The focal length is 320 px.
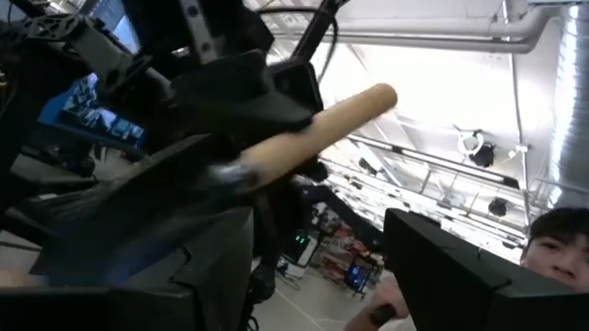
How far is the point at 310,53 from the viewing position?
695 millimetres

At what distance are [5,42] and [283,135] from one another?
0.501 metres

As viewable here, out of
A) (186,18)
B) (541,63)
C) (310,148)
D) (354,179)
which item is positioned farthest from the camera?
(354,179)

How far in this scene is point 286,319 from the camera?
3.354 meters

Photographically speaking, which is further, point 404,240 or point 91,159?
point 91,159

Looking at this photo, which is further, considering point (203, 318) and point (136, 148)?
point (136, 148)

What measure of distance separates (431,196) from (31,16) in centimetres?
436.9

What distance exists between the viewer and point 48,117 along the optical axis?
32.03 inches

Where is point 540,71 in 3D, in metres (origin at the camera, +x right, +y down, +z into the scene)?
(1.588, -0.609, 2.079)

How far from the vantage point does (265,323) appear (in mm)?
3029

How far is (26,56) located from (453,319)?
0.546 metres

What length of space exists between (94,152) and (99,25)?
0.692m

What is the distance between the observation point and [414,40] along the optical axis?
2095 mm

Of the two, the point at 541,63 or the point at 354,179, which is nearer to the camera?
the point at 541,63

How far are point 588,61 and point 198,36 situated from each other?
1887 mm

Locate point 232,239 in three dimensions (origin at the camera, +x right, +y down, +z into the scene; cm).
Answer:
(-1.5, 1.8, 8.0)

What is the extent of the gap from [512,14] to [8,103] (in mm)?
2336

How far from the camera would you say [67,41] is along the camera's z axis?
402 mm

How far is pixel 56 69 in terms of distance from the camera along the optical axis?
1.458 feet

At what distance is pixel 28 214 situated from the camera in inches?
27.08

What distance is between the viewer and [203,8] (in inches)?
7.27

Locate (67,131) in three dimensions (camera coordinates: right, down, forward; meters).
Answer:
(-0.631, -0.096, 0.883)

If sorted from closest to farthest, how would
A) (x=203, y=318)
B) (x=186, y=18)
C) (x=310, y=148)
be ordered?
(x=203, y=318)
(x=310, y=148)
(x=186, y=18)
